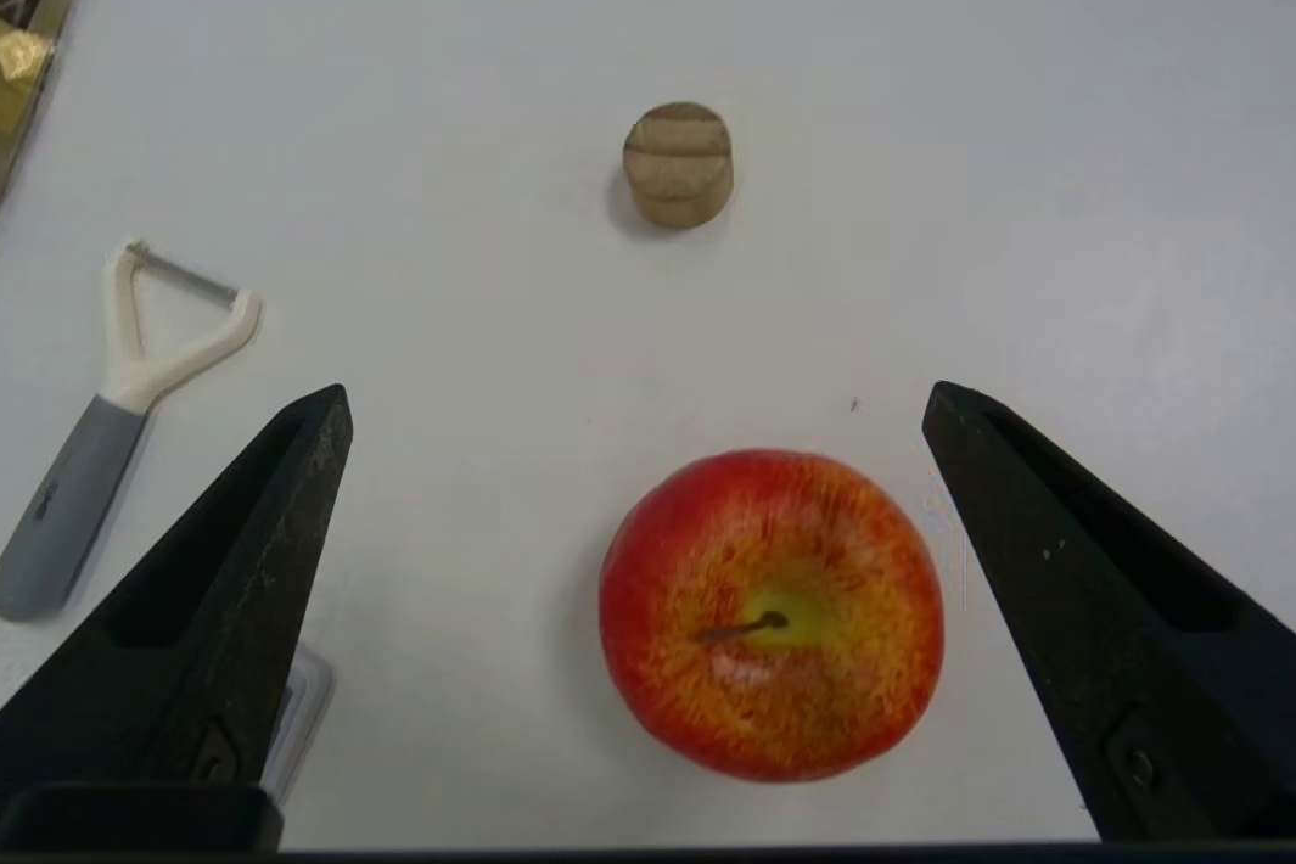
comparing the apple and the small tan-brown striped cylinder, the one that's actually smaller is the small tan-brown striped cylinder.
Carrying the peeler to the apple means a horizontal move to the right in the frame.
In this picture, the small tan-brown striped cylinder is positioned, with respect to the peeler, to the right.
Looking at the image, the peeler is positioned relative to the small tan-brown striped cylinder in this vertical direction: down.
